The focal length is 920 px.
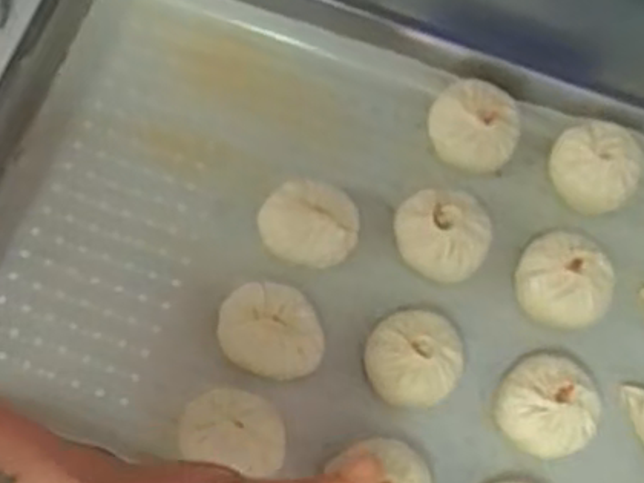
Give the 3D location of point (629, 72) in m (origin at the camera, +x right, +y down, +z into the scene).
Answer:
(0.265, -0.144, 0.832)

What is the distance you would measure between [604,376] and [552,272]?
0.082m

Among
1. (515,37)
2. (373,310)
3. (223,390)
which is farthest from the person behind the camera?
(515,37)

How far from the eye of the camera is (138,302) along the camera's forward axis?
640 millimetres

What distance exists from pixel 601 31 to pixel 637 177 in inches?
7.49

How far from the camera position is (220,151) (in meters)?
0.692

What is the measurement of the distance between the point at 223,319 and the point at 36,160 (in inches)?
7.94

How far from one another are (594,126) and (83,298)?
15.17 inches

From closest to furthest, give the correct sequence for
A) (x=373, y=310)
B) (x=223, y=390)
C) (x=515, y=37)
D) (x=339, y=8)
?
(x=223, y=390) < (x=373, y=310) < (x=339, y=8) < (x=515, y=37)

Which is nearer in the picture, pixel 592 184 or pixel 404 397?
pixel 404 397

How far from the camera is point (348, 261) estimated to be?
65.9 centimetres

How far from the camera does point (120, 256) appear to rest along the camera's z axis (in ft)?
2.134

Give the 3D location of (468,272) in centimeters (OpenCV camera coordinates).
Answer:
(10.1, 2.2, 64.9)

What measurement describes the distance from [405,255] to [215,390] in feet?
0.544

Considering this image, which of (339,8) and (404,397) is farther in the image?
(339,8)

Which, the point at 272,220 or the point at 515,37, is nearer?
the point at 272,220

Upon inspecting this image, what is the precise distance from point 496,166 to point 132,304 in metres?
0.279

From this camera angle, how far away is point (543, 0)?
822mm

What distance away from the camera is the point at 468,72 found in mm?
709

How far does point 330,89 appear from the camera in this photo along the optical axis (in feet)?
2.336

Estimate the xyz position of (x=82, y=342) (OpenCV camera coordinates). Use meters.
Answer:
(-0.165, 0.069, 0.621)

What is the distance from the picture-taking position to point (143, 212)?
2.191ft

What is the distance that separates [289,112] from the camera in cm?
70.2
